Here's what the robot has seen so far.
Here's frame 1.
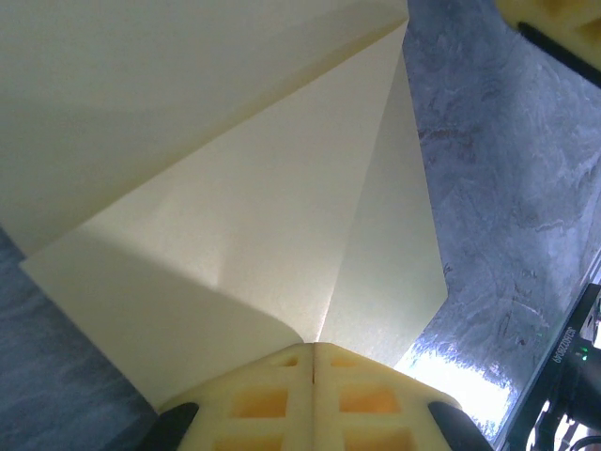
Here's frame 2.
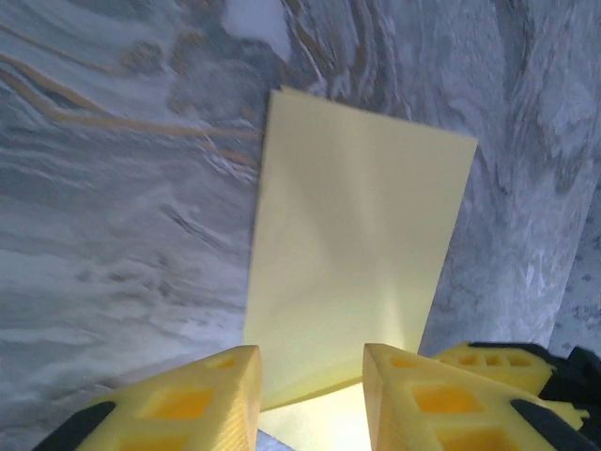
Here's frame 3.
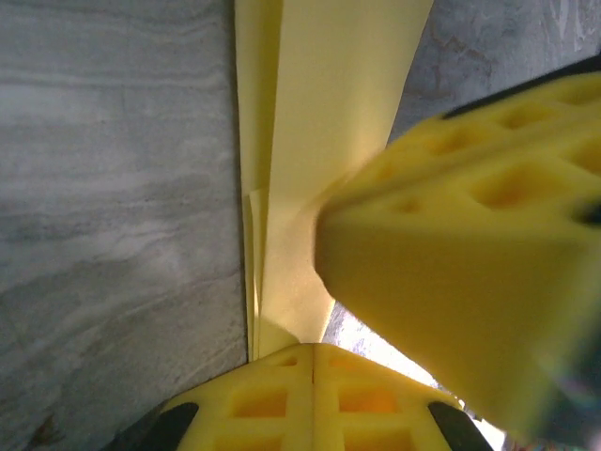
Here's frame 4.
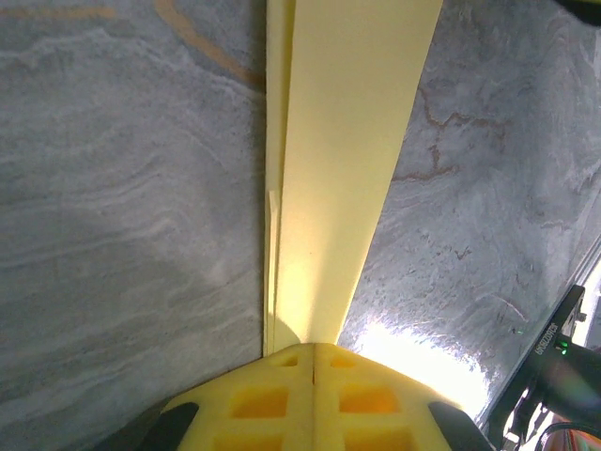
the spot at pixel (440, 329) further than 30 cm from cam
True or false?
False.

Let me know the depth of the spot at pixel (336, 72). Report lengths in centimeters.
7.4 cm.

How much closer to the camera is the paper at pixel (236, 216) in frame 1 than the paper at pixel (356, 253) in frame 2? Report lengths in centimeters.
7.4 cm.

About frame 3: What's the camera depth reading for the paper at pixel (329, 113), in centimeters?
7.9 cm.

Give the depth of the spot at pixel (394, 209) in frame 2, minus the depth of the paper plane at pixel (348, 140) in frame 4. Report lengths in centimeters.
7.7 cm.

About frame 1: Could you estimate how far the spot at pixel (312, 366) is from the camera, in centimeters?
7.6 cm.

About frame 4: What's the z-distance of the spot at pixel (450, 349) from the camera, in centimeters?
16.7 cm.

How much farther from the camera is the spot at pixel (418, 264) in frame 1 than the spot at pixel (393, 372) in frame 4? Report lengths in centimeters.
5.2 cm.

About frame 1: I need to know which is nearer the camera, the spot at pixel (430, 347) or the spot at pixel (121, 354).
The spot at pixel (121, 354).

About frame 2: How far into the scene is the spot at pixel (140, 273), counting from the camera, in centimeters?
8.7 cm.

